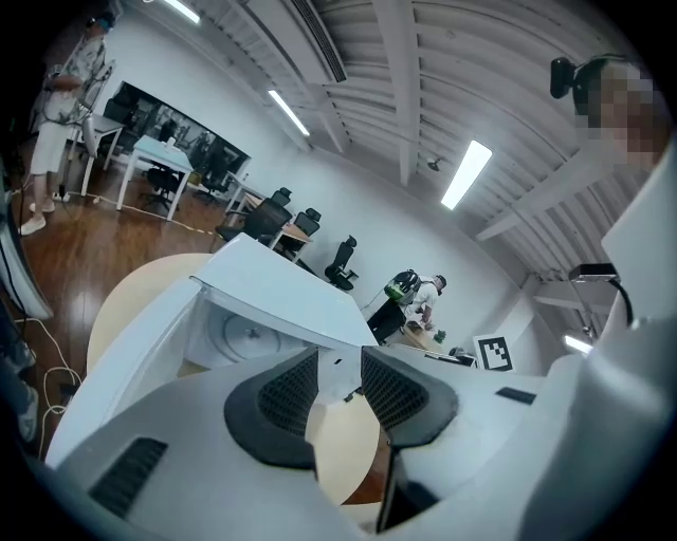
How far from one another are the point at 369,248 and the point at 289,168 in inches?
123.18

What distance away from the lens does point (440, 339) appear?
2.104 metres

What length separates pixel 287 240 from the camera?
2.846 meters

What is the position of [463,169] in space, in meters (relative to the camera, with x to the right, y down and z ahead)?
(1.168, -0.938, 1.136)

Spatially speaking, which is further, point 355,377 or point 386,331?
point 386,331

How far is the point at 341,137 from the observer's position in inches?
113.95

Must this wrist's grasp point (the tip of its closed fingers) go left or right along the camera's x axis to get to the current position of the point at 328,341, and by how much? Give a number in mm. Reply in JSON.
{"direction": "left", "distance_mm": 31}

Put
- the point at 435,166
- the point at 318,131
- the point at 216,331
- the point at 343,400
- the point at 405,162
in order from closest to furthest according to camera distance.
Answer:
the point at 216,331
the point at 343,400
the point at 435,166
the point at 405,162
the point at 318,131

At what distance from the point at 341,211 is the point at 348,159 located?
1278 millimetres

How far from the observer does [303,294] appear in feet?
1.280

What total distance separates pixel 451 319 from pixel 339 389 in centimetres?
305.5

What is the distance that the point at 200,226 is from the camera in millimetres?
2028

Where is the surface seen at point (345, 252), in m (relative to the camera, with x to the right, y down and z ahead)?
(0.108, -0.314, 2.924)

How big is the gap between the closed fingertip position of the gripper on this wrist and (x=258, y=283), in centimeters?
25.1

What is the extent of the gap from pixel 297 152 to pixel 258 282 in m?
4.865

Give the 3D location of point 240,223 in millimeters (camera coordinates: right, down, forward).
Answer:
(-2106, -975, 3038)

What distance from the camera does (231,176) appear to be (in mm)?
3171

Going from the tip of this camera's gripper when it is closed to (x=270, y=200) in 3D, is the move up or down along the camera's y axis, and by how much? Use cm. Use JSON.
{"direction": "up", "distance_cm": 95.9}

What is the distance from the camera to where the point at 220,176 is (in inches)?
101.09

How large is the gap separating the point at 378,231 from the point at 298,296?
115.28 inches

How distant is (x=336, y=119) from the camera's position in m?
2.482

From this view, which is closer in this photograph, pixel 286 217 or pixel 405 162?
pixel 286 217

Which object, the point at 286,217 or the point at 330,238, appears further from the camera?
the point at 330,238

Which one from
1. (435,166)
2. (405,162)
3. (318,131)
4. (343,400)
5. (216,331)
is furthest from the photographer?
(318,131)

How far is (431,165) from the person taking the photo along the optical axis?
1.483 meters

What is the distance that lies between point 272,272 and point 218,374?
0.334 m

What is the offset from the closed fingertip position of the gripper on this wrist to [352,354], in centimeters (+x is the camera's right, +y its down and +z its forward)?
(2.3, 14.8, 24.0)
